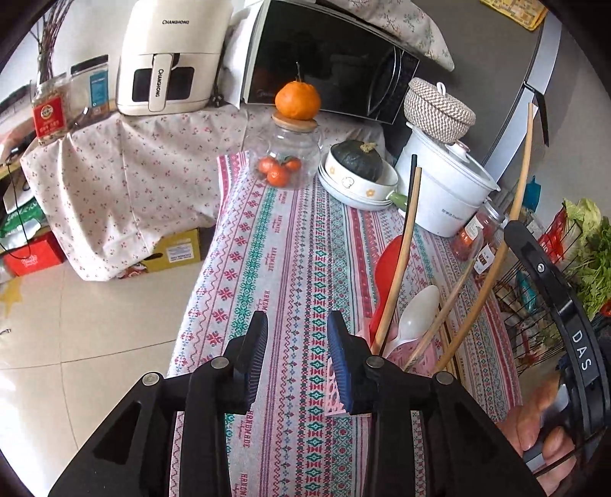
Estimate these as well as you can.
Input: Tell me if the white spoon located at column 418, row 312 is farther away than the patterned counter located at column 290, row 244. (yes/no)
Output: No
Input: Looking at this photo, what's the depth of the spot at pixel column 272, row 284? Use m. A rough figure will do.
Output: ~0.30 m
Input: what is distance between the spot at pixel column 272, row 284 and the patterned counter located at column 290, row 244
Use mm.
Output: ~76 mm
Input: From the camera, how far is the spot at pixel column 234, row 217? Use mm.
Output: ~356 mm
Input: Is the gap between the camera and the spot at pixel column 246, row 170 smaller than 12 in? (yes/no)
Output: No
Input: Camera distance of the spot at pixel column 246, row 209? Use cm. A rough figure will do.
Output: ~37 cm
